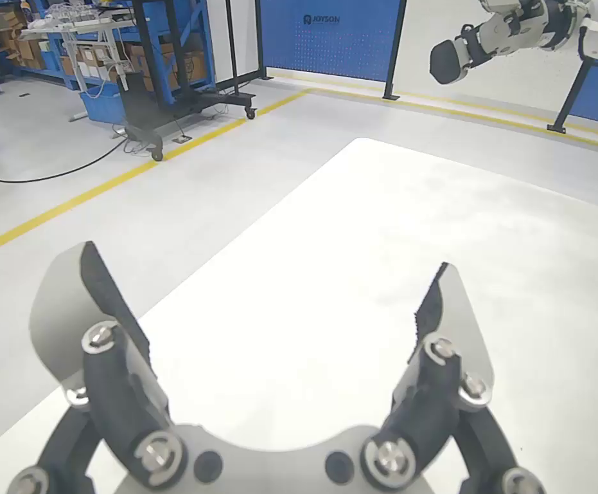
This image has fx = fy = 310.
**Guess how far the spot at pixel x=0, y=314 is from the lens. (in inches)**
42.0 in or so.

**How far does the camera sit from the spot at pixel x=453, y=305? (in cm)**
10.3 cm, roughly.

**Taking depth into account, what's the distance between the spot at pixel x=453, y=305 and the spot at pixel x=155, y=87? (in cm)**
Estimated: 267.7 cm.

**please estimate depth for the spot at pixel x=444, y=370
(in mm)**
81 mm.

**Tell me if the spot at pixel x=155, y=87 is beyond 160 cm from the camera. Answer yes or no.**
Yes.

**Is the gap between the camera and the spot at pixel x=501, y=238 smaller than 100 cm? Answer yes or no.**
Yes.

